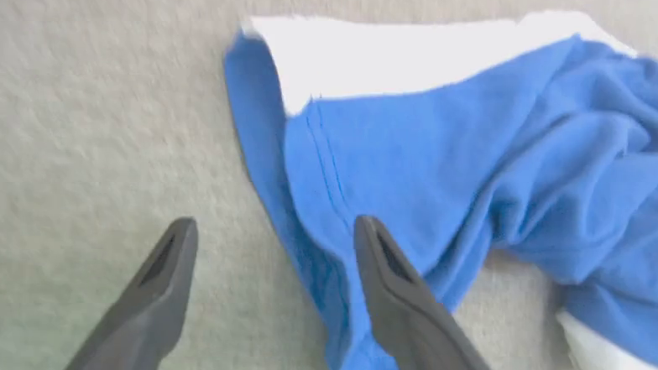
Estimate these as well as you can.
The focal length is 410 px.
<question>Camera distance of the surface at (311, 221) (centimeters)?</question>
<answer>I'd estimate 15.0cm.</answer>
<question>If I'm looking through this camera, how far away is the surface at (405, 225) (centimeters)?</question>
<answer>Estimated at 16.6cm.</answer>
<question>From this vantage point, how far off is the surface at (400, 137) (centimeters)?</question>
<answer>17.8cm, roughly.</answer>
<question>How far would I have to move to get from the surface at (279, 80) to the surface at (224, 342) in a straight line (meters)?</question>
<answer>Somewhere around 0.100m.</answer>
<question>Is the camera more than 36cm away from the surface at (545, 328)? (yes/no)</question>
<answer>No</answer>
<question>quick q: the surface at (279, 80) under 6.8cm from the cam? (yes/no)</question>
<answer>No</answer>
